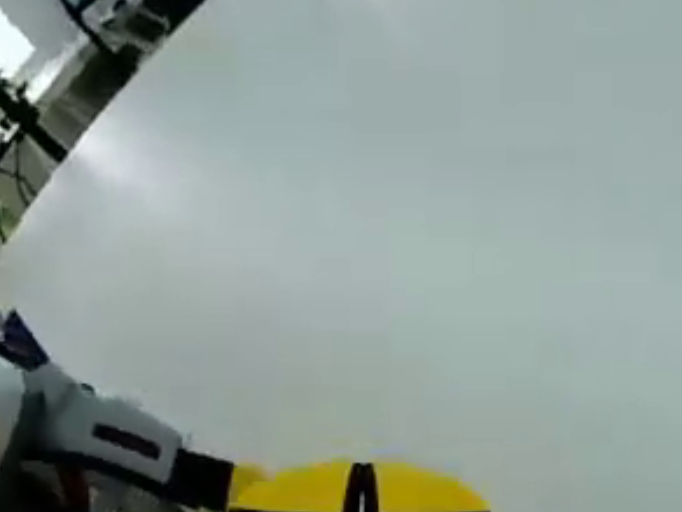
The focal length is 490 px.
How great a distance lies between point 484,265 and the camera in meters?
0.226

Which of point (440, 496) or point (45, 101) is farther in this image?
point (45, 101)

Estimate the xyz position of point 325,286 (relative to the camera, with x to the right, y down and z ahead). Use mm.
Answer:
(-8, 17, 271)

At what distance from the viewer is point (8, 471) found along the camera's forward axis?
130mm

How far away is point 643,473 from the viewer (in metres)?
0.139

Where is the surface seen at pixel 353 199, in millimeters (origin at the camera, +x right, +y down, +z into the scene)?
(8, -34, 299)

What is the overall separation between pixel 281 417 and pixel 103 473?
97mm

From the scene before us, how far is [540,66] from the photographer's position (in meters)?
0.279

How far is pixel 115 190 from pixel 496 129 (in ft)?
1.414

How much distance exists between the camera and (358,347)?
23.8 centimetres

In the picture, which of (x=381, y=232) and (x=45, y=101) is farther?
(x=45, y=101)

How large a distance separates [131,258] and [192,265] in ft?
0.310

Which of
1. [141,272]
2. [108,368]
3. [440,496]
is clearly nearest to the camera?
[440,496]

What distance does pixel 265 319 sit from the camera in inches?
11.05

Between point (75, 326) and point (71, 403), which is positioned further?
point (75, 326)

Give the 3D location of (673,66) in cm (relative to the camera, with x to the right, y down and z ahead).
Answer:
(19.2, -10.6, 22.1)

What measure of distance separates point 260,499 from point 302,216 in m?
0.243

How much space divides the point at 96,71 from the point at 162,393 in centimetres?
221.5

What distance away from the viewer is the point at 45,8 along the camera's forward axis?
3.246 metres

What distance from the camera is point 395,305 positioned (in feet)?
0.789

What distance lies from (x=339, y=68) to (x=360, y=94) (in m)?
0.058

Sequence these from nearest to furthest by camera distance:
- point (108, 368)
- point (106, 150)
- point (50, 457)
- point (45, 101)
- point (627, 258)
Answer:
point (50, 457)
point (627, 258)
point (108, 368)
point (106, 150)
point (45, 101)

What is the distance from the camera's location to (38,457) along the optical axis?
15.3 centimetres
